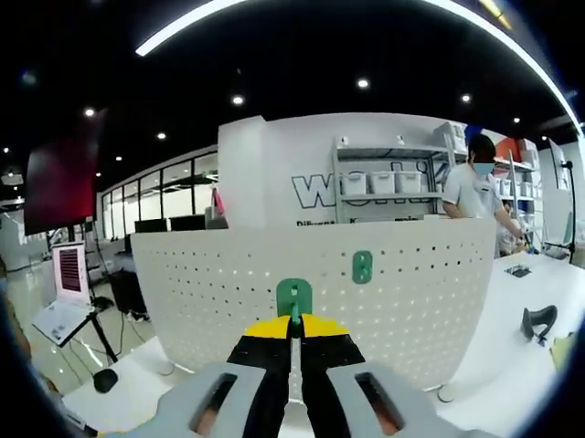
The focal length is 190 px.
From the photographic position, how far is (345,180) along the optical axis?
80.69 inches

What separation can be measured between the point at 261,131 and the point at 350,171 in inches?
54.14

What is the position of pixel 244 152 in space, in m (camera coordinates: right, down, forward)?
(-0.721, -1.032, 2.531)

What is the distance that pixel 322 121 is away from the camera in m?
2.531

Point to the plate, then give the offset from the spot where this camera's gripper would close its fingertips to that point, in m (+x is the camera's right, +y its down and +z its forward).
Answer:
(228, 292), offset (-0.116, 0.049, 0.151)

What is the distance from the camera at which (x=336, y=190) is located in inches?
80.44

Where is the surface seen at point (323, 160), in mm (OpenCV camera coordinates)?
(385, -921, 2583)

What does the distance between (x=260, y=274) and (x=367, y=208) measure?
2468 millimetres

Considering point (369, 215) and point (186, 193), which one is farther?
point (186, 193)

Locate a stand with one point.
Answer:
[104, 339]

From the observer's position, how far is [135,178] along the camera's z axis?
3.846 meters

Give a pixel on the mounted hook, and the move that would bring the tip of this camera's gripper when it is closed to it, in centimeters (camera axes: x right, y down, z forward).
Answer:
(362, 265), offset (7.4, -0.4, 10.7)

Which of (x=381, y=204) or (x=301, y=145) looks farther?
(x=301, y=145)

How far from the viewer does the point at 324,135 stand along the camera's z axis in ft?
8.346

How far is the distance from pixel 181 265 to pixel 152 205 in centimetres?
493.6

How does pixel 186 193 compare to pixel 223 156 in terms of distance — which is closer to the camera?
pixel 223 156

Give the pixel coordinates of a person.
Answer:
(475,196)

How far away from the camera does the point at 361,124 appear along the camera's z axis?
7.971 feet

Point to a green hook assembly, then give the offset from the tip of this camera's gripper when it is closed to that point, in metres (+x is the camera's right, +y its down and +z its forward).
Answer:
(294, 297), offset (-0.012, -0.005, 0.002)

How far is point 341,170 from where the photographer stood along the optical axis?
8.228ft

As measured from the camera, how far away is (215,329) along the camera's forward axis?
29.5cm

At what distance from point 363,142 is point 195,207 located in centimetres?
327.9
